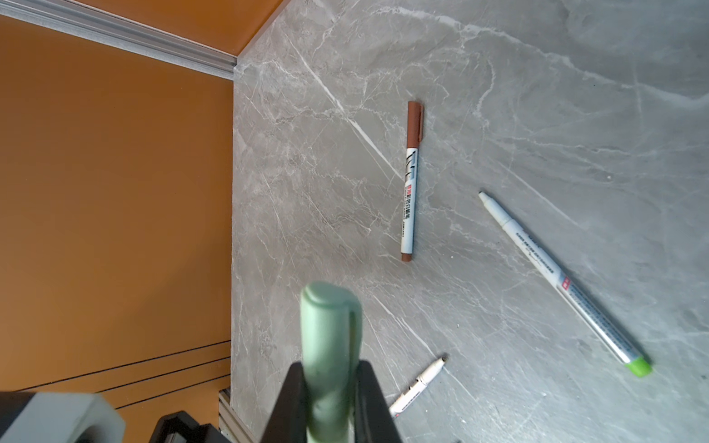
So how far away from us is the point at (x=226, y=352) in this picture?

70.8 centimetres.

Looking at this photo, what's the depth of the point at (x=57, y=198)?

50.9 centimetres.

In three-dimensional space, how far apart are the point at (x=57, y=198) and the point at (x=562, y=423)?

75.0 centimetres.

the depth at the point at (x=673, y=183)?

17.4 centimetres.

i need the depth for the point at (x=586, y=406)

20.5 centimetres.

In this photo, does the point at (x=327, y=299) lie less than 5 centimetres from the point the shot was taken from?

No.

